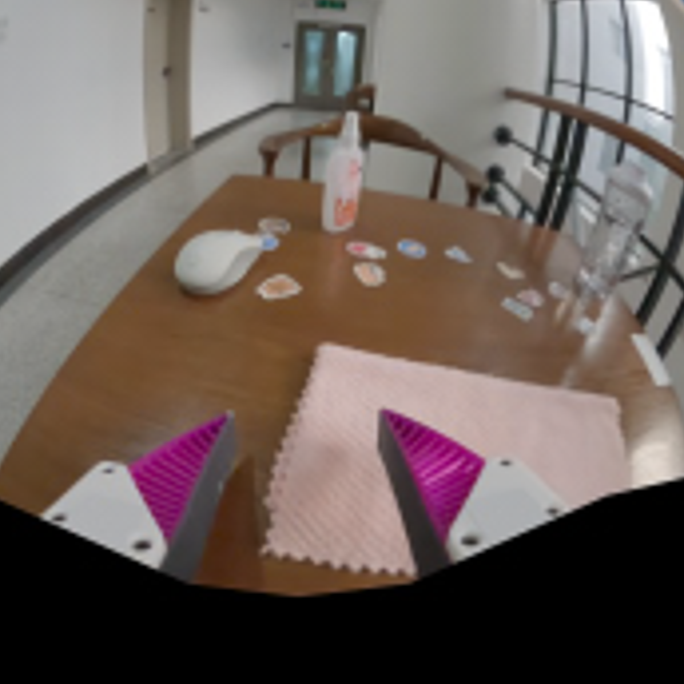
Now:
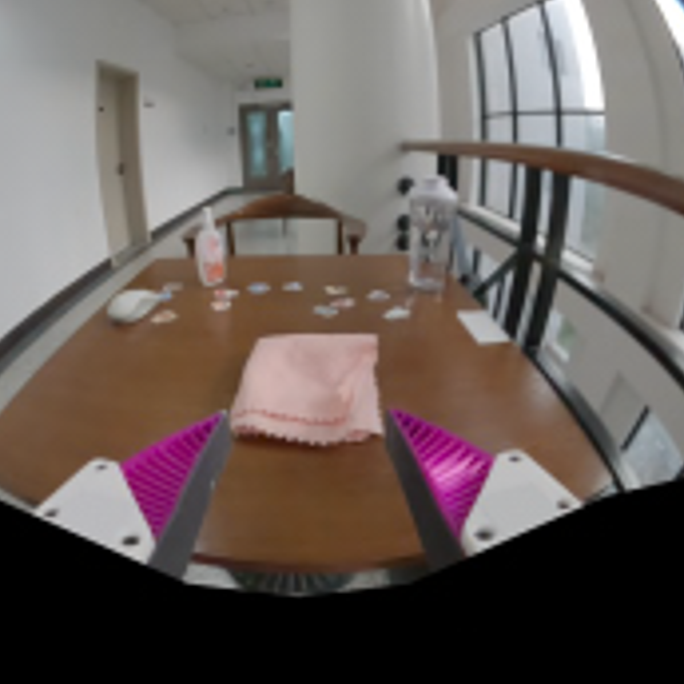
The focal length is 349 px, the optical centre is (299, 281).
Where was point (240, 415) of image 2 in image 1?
hidden
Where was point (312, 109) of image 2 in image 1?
[408, 30]
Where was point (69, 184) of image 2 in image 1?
[109, 84]
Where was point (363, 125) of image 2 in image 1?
[467, 59]
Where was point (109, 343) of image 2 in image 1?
[182, 340]
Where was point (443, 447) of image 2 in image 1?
on the gripper
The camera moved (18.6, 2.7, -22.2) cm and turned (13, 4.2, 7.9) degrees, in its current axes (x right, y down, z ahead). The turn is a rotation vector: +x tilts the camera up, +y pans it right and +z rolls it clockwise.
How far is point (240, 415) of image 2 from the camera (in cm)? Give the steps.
In image 1: hidden, so can't triangulate
Depth by eye ≈ 32.4 cm
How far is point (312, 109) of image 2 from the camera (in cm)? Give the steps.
In image 1: (408, 30)
Lens distortion: too large to triangulate
Depth by eye ≈ 168.7 cm
